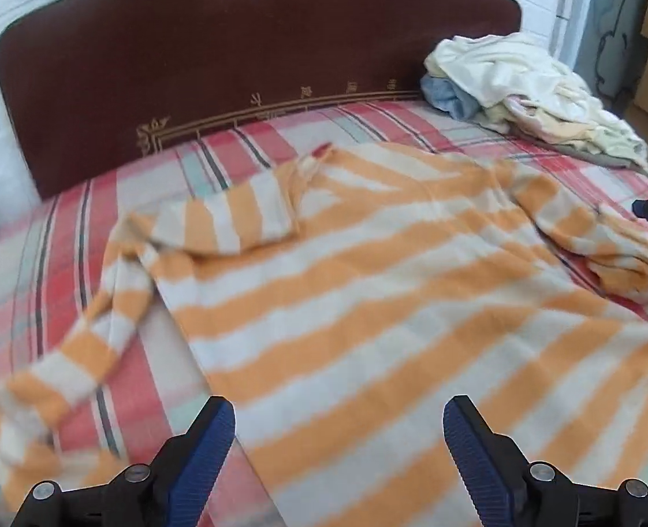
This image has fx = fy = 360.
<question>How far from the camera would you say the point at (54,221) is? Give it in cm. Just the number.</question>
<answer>31.0</answer>
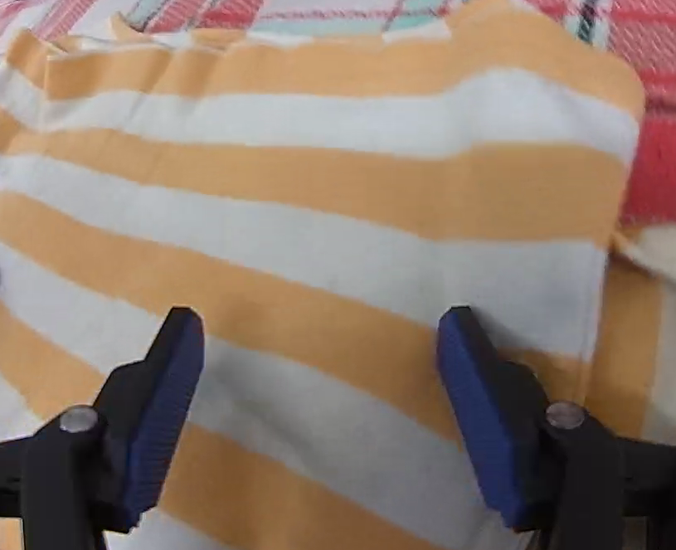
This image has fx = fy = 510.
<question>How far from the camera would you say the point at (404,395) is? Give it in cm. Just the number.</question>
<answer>11.3</answer>
